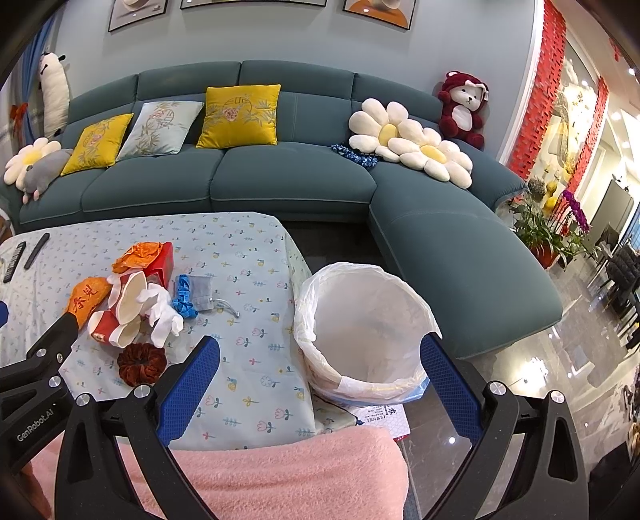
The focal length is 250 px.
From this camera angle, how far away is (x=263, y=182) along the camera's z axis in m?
0.93

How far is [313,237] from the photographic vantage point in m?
1.31

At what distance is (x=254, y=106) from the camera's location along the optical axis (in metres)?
1.06

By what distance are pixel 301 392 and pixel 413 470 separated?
24.65 inches

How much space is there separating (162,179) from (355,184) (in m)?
0.83

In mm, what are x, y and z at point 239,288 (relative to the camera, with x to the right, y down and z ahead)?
(-151, 36, 438)

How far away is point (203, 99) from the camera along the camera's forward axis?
1.08m

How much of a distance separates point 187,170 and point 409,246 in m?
0.93

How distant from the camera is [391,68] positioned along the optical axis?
1.27 metres

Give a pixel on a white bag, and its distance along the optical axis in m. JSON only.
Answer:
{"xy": [366, 332], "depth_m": 0.568}

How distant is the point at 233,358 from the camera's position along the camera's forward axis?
1.113ft

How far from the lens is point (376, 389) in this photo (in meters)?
0.31

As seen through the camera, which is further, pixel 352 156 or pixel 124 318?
pixel 352 156

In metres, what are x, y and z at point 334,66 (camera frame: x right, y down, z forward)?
(0.082, -1.336, 1.232)

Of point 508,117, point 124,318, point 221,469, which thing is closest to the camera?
point 221,469

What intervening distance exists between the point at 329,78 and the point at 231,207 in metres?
1.05

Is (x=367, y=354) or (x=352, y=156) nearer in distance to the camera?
(x=367, y=354)

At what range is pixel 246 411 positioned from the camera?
0.28 m
